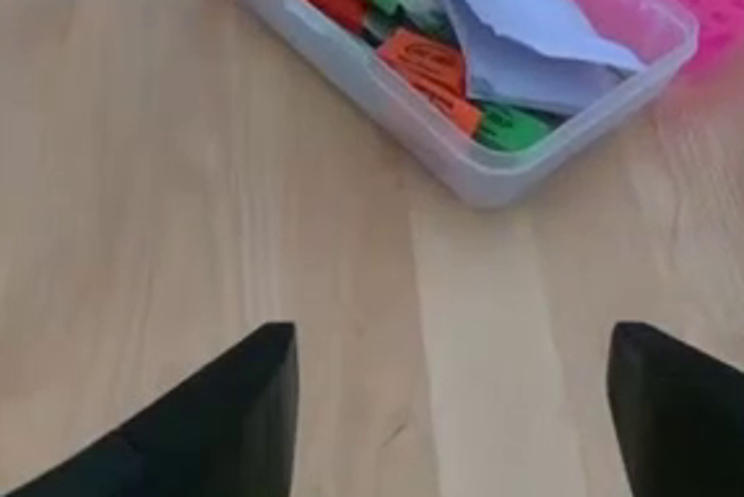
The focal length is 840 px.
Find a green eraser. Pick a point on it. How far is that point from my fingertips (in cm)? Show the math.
Where the fingertips would meet: at (452, 353), depth ≈ 10.9 cm
Green eraser: at (508, 131), depth ≈ 31.2 cm
Forward = object depth - fingertip depth = 31.2 - 10.9 = 20.3 cm
Right of the fingertips ≈ 4.0 cm
Down from the fingertips ≈ -4.8 cm
Distance = √(forward² + right² + down²) = √(20.3² + 4.0² + (-4.8)²) = 21.2 cm
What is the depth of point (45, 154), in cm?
31.8
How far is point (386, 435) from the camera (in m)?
0.26
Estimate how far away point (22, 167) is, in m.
0.31
